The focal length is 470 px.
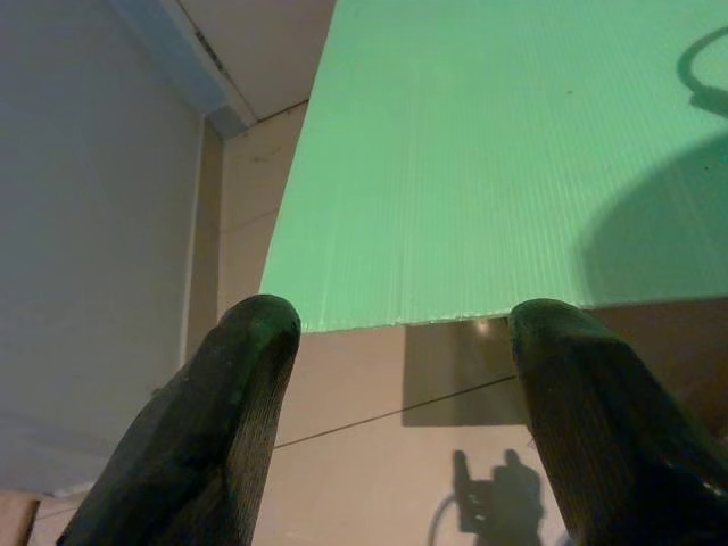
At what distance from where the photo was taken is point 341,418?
0.75 meters

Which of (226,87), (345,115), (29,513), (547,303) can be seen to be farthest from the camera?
(226,87)

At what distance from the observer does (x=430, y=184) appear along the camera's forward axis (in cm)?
24.8

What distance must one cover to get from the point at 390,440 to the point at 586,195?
0.58 meters

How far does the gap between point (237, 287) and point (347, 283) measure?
0.76 m

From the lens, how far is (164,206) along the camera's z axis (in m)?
0.89

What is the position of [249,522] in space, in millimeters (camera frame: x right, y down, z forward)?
(-19, 41, 76)

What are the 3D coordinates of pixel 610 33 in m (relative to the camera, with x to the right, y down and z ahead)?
(0.145, -0.142, 0.271)

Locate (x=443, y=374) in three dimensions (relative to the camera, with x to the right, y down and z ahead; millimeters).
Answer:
(122, 161, 731)

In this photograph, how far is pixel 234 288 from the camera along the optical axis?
3.083 feet

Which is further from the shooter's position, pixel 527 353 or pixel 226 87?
pixel 226 87

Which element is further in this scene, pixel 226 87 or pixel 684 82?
pixel 226 87

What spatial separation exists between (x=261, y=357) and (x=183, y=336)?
0.81 meters

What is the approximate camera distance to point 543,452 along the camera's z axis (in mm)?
84

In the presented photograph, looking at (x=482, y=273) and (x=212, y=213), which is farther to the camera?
(x=212, y=213)

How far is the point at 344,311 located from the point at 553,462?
14.7 centimetres

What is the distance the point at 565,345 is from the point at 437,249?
147 millimetres

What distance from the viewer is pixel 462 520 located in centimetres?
61.4

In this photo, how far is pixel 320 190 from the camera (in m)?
0.28

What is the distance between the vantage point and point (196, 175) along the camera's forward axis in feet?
3.37

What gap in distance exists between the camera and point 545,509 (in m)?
0.59

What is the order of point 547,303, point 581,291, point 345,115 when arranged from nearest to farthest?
point 547,303, point 581,291, point 345,115

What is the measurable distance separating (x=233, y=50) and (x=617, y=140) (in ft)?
3.37
